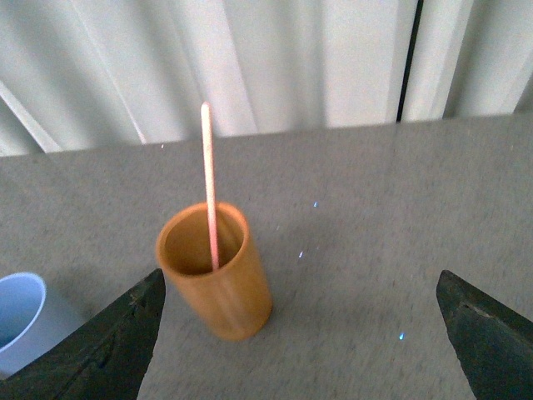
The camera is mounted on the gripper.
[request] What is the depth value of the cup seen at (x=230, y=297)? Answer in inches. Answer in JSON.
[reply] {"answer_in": 10.9}
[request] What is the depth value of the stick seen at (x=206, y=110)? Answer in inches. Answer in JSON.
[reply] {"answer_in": 10.5}
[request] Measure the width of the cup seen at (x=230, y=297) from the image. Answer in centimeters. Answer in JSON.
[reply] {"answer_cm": 7.0}
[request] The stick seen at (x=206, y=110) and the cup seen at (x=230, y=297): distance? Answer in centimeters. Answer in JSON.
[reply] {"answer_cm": 15.5}
